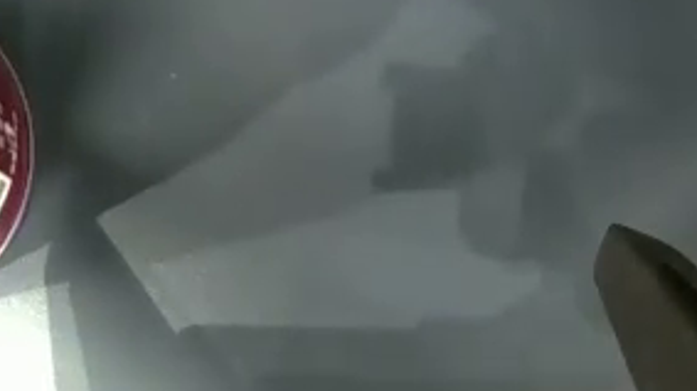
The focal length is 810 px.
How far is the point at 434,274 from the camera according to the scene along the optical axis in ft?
0.524

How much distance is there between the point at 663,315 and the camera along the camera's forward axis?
0.368 feet

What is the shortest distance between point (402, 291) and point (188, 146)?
0.164 feet

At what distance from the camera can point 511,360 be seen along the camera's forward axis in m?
0.159

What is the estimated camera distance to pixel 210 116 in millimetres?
157

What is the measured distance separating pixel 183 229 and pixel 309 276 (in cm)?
2.6

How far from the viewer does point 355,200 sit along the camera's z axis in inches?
6.28

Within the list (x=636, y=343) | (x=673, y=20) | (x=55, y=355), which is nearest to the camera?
(x=636, y=343)

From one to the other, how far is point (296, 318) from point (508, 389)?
0.043 m

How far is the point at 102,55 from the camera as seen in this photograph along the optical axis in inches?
6.13

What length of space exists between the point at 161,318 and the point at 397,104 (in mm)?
63

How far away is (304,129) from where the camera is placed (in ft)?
0.526

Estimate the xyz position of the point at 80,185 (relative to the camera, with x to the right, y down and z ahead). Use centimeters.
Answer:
(-5.2, -0.2, 15.1)

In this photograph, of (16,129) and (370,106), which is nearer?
(16,129)

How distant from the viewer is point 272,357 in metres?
0.151

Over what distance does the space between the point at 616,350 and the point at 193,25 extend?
0.342 feet

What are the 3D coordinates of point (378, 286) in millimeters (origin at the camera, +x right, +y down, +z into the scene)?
(5, 18, 157)

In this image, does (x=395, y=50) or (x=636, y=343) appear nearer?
(x=636, y=343)

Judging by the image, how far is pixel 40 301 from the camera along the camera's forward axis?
0.479ft

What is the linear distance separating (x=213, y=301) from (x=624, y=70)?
0.309ft

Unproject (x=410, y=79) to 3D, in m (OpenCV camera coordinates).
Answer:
(0.011, -0.022, 0.166)

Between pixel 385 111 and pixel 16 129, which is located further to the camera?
pixel 385 111

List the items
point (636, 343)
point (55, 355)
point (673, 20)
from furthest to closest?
point (673, 20) → point (55, 355) → point (636, 343)
